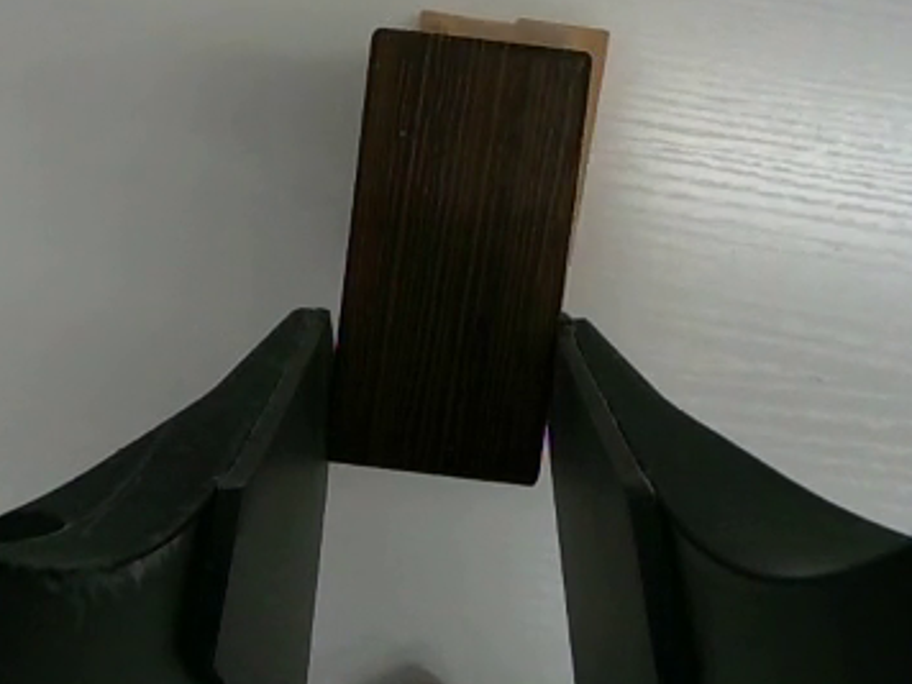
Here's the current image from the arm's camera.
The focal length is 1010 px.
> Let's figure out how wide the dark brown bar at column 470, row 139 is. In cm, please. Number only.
2.9
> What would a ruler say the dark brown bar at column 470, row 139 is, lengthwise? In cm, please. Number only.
5.8
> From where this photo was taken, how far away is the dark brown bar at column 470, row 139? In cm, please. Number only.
13.2
